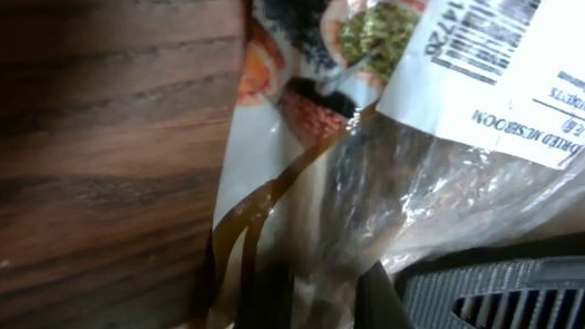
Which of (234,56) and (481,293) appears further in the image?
(481,293)

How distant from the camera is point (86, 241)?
0.211 ft

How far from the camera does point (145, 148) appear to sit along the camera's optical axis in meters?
0.06

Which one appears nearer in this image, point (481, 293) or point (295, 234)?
point (295, 234)

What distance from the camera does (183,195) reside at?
7.2cm

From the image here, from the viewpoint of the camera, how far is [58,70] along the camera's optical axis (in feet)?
0.17

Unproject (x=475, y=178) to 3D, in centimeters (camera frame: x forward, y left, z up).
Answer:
(9.6, -4.9, -0.4)

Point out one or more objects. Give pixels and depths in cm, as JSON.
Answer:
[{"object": "barcode label", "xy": [497, 1], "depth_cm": 6.9}, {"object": "packet", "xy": [389, 118], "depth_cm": 8.0}]

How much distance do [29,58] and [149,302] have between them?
5.2cm

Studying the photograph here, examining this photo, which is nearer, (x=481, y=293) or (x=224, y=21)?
(x=224, y=21)

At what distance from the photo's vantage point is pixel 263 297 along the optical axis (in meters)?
0.07

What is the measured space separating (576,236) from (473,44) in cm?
8.3

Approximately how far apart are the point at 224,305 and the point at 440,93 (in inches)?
2.77

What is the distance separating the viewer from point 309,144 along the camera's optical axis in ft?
0.25

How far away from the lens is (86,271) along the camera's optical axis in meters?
0.07

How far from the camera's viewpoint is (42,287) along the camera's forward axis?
63 millimetres

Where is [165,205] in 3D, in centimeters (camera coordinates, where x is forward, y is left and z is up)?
(7.0, 2.4, -0.8)
